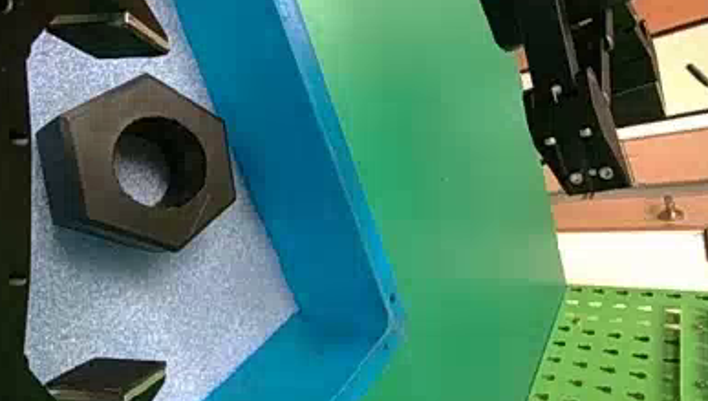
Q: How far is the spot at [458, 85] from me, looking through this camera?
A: 63.8 cm
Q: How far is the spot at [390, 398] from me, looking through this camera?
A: 43.8 cm
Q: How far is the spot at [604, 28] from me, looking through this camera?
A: 14.4 cm
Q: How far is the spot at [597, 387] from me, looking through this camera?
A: 71.8 cm
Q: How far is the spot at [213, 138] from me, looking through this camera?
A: 24.6 cm
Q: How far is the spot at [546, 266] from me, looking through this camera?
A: 89.6 cm
